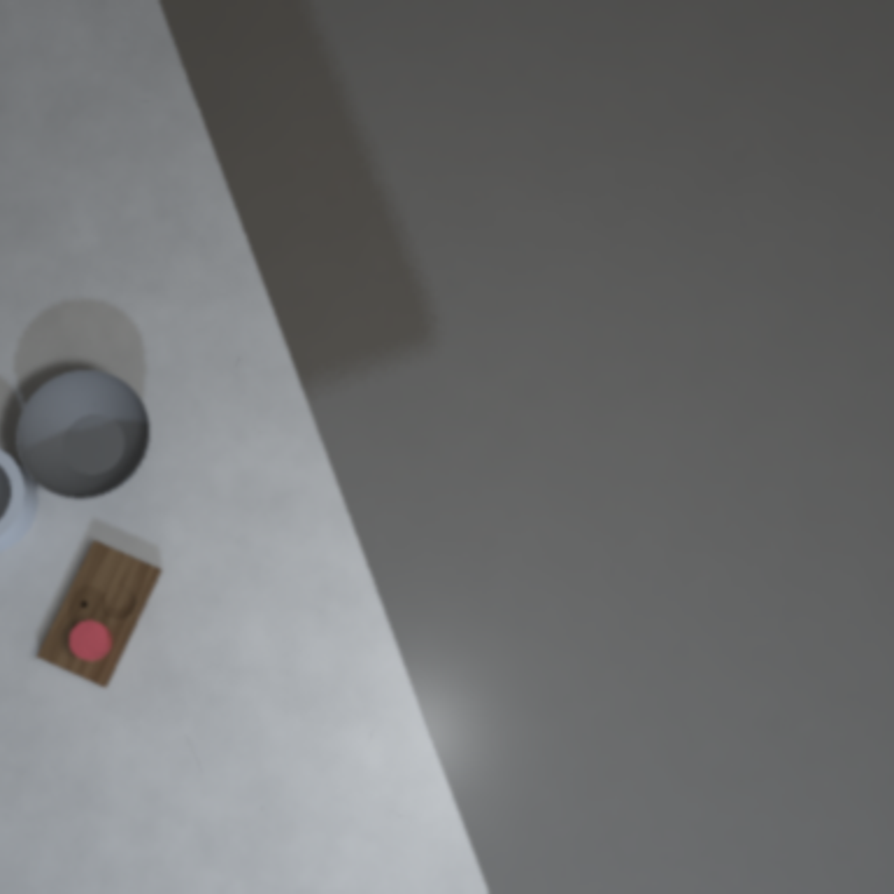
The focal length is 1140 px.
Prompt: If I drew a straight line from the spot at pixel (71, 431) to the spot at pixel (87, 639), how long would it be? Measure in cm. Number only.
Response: 21.0

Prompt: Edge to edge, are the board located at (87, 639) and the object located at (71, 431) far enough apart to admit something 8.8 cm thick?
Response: no

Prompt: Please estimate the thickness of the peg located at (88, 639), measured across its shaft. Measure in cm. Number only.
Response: 3.5

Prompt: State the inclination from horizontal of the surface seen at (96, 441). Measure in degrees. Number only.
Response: 0

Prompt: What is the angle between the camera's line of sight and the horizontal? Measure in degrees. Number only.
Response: 76

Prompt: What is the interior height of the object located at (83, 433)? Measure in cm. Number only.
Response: 4.3

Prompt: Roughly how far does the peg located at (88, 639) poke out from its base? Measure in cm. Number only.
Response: 2.0

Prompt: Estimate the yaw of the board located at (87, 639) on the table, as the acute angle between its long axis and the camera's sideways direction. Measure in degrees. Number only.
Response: 68

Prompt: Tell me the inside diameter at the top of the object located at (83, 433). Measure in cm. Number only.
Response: 12.5

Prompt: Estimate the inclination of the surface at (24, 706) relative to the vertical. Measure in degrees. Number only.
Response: 90

